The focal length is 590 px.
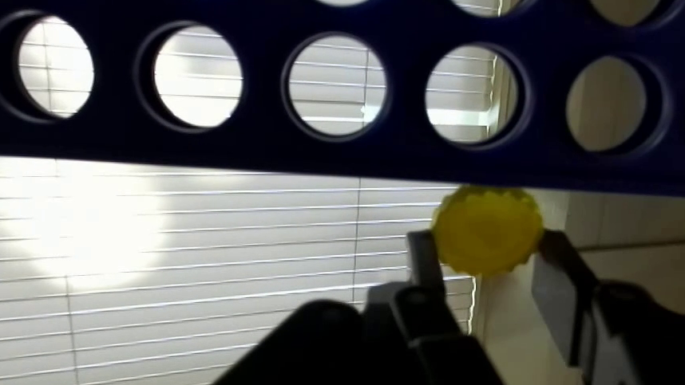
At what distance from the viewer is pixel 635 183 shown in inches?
5.75

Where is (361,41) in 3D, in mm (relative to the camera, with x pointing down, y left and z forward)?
(-38, -5, 147)

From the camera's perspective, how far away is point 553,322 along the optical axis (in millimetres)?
146

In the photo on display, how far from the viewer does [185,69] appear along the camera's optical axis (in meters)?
0.622

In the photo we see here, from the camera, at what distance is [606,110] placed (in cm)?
79.1

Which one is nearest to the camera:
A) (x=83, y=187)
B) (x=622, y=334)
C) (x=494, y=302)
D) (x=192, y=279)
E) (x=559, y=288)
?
(x=622, y=334)

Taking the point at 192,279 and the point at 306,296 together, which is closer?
the point at 192,279

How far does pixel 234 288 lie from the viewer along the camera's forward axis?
691 mm

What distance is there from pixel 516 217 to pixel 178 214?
542mm

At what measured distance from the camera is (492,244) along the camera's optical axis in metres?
0.161

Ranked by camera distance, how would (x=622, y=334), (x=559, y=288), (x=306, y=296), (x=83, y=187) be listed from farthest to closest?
1. (x=306, y=296)
2. (x=83, y=187)
3. (x=559, y=288)
4. (x=622, y=334)

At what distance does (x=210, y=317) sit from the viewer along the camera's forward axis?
0.689m

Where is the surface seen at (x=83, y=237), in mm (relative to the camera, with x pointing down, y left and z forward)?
(46, 266, 625)

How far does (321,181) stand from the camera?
69.7cm

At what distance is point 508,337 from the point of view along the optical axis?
812 millimetres

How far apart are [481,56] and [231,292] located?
422 mm

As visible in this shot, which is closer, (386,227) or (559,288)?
(559,288)

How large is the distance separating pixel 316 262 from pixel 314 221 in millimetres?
53

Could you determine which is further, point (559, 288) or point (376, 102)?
point (376, 102)

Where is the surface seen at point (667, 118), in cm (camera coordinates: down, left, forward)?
(-1.9, -8.2, 14.3)

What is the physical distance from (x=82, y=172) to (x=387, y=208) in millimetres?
344

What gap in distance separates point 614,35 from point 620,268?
0.806 metres

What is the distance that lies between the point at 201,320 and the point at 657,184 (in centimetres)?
61.1
